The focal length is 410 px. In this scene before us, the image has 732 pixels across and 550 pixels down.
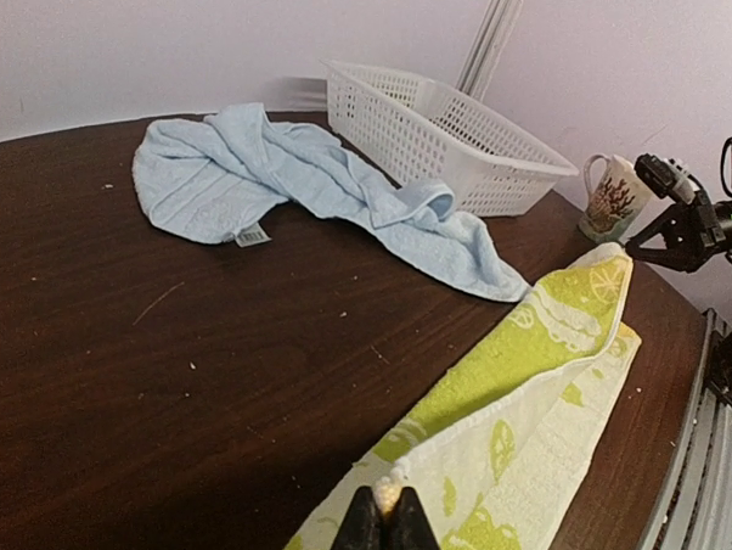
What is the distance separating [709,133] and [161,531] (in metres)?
0.913

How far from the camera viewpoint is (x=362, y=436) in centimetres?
23.5

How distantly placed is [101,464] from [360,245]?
0.289 meters

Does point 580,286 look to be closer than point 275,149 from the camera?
Yes

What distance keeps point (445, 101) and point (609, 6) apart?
428mm

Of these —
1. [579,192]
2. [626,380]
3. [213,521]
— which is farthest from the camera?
[579,192]

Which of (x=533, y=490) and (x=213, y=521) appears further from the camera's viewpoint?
(x=533, y=490)

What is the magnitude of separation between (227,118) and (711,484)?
0.664 meters

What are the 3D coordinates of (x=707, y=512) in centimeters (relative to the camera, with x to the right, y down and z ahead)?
(30.7, 21.1, 23.4)

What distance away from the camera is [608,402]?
0.312 meters

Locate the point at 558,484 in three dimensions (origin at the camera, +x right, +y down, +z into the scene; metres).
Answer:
(0.132, 0.144, 0.235)

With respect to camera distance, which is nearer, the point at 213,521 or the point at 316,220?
the point at 213,521

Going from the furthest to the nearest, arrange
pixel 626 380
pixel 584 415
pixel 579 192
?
pixel 579 192 > pixel 626 380 > pixel 584 415

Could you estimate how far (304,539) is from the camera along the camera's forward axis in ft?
0.574

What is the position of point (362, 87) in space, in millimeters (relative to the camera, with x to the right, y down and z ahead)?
(-5, -233, 472)

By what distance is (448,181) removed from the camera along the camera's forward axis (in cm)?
42.5

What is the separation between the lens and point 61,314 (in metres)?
0.228

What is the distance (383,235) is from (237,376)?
0.210 meters

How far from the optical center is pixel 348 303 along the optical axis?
12.77 inches

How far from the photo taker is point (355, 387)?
0.262 meters

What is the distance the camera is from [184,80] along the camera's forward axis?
51.3 cm

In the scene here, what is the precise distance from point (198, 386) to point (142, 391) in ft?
0.115

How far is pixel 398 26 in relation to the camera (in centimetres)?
68.2
